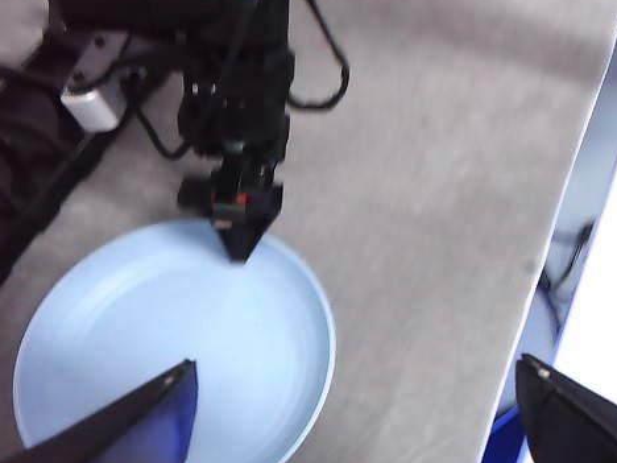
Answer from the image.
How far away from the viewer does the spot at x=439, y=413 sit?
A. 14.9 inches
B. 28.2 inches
A.
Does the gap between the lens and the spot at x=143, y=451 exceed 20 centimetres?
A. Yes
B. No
B.
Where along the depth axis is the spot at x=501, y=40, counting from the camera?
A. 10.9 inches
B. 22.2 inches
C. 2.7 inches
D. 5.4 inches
B.
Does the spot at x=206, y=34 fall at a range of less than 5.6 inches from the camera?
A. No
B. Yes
A.
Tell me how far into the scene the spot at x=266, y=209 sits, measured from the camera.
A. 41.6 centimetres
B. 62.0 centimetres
A.
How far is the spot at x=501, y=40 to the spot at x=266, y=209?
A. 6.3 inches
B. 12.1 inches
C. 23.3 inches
B.
